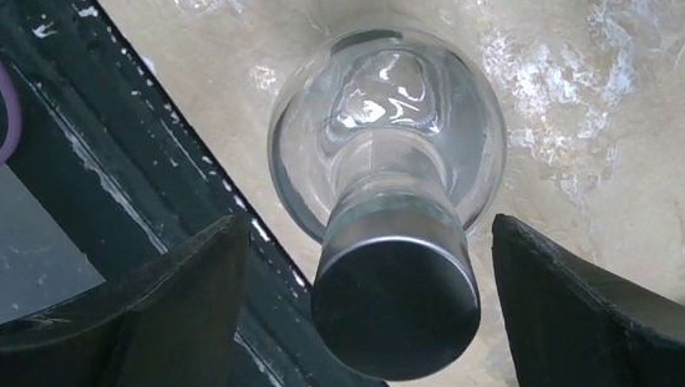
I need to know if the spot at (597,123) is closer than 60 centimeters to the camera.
Yes
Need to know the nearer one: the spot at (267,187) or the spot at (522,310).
The spot at (522,310) is in front.
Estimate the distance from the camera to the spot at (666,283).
About 36.3 centimeters.
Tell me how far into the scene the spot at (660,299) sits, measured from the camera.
Estimated at 8.9 centimeters.
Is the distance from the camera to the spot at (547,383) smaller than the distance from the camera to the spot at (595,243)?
Yes
